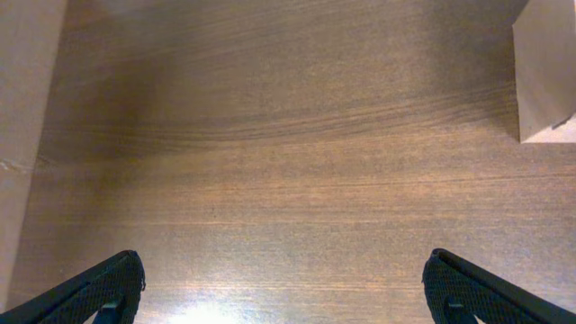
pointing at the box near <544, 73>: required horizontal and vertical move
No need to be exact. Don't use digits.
Right: two hundred fifteen millimetres, then up: thirty-three millimetres.
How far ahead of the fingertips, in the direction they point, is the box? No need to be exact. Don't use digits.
One hundred eighty-one millimetres.
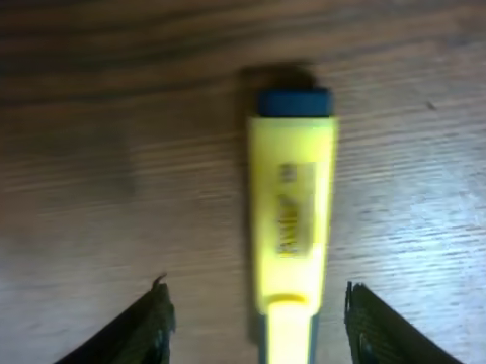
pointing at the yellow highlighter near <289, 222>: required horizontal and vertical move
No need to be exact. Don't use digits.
Right: nine millimetres, then up: thirteen millimetres.
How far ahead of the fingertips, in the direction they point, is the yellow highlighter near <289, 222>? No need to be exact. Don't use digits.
Twenty-one millimetres.
